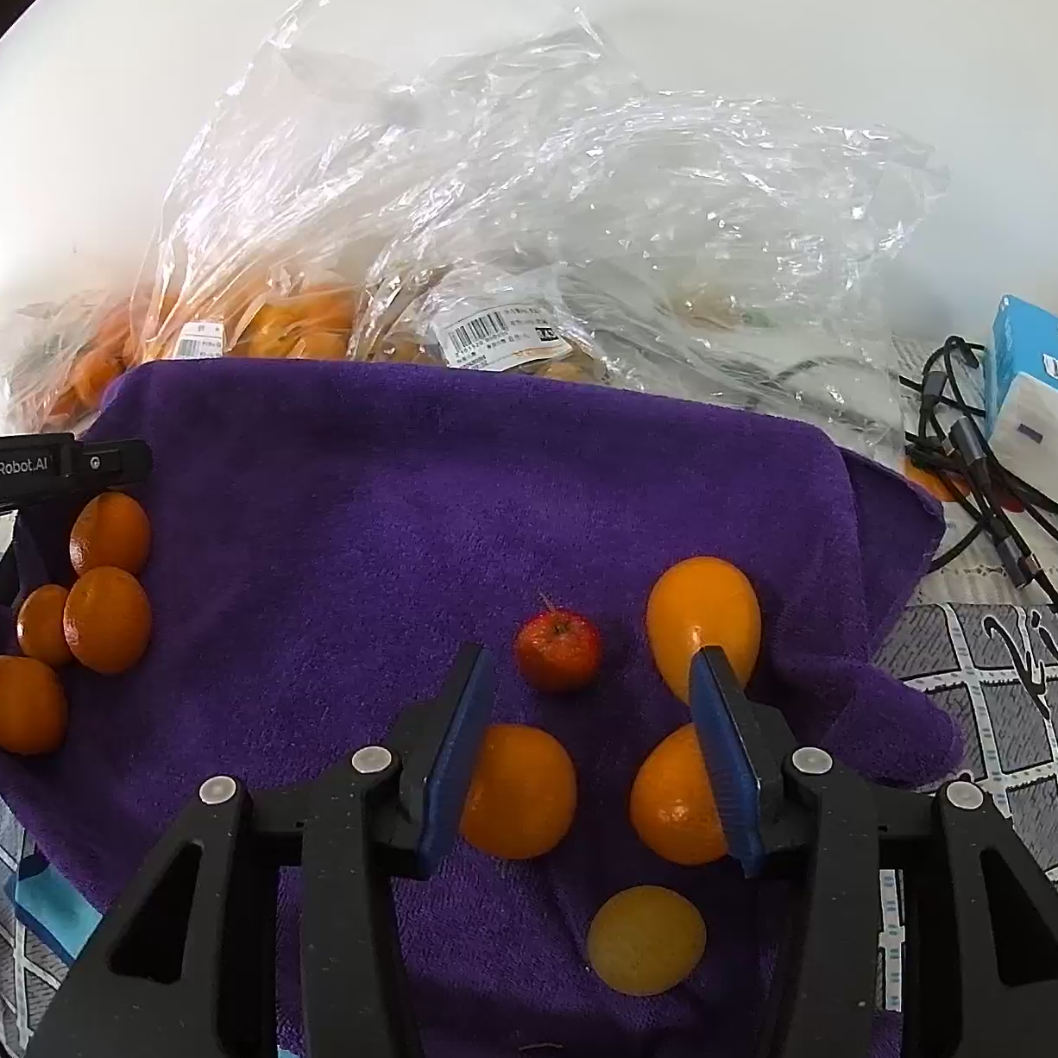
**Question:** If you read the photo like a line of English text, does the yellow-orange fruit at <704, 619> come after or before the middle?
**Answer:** after

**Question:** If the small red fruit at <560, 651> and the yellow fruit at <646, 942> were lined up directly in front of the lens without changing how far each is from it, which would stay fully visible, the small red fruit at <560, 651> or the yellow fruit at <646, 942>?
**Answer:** the yellow fruit

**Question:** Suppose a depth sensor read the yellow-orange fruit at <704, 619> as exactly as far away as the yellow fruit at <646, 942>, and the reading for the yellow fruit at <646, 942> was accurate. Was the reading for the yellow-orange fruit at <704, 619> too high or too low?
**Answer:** too low

